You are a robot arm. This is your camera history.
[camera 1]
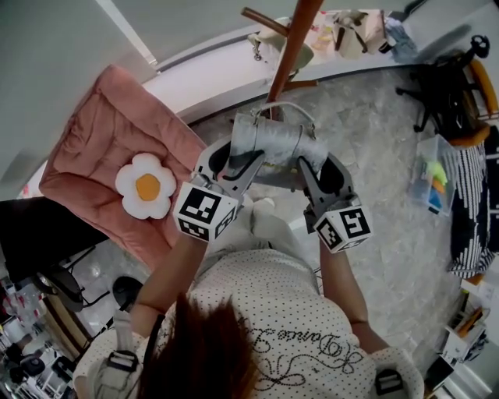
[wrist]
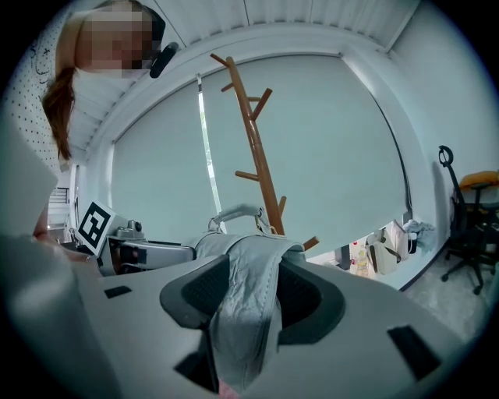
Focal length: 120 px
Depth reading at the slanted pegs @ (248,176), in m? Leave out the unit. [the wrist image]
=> 0.32
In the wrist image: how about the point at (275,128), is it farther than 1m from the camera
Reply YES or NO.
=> NO
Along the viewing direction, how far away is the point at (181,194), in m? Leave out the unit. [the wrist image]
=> 0.85
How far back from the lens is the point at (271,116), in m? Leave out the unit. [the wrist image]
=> 0.76
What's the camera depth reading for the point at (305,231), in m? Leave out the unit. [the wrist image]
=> 0.71
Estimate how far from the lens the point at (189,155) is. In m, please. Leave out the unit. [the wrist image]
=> 0.85
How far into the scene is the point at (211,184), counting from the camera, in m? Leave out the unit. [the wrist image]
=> 0.81
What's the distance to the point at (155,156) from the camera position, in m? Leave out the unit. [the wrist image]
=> 0.92
